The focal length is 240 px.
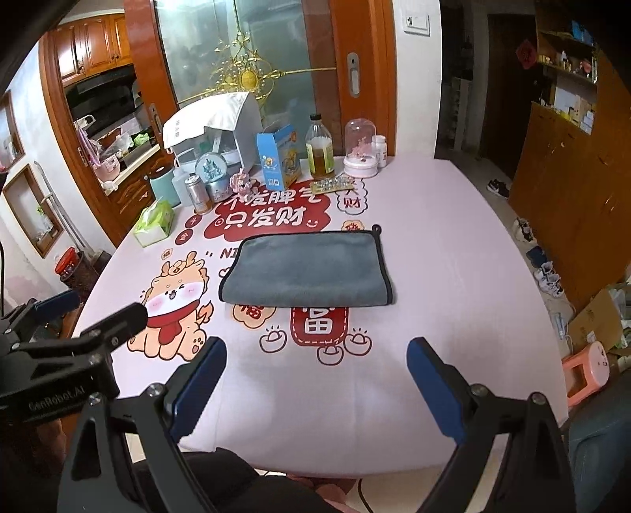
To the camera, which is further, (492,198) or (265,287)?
(492,198)

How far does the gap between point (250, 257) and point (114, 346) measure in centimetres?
39.4

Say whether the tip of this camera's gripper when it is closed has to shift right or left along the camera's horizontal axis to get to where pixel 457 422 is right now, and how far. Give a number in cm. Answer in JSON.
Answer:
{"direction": "right", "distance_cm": 4.8}

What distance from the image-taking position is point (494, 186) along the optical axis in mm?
1828

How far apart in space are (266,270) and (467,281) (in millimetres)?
388

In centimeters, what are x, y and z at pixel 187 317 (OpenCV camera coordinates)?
(-24.9, 8.8, 41.3)

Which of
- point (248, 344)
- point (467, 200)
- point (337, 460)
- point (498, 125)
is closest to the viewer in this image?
point (337, 460)

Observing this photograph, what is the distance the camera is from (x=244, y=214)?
2.001ft

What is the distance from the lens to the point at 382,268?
42.2 centimetres

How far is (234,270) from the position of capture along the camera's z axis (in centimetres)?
45.4

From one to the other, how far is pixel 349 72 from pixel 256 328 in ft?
2.601

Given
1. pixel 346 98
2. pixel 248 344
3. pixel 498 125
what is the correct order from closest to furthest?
pixel 248 344, pixel 346 98, pixel 498 125

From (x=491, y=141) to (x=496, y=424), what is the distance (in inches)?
141.40

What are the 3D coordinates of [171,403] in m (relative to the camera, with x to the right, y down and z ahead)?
(-0.051, 0.047, 0.065)

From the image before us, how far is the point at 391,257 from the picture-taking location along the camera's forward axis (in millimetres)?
458

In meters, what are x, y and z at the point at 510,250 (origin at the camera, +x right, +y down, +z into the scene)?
(0.462, -0.051, 0.435)

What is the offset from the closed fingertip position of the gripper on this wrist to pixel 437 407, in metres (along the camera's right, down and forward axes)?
(0.049, 0.019, -0.050)

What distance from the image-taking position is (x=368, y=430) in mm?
265

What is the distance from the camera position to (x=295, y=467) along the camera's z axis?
24.0 cm

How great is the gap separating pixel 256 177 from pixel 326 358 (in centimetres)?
64.4

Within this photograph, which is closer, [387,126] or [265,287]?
[265,287]

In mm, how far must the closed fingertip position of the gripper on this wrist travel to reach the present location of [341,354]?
235

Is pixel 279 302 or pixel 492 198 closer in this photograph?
pixel 279 302

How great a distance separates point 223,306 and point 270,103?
70.6 cm

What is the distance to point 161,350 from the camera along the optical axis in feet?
1.205

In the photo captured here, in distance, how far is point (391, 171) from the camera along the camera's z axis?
692 millimetres

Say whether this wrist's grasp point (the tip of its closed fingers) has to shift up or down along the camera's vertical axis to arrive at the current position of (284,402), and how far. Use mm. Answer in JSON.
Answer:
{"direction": "down", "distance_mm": 148}
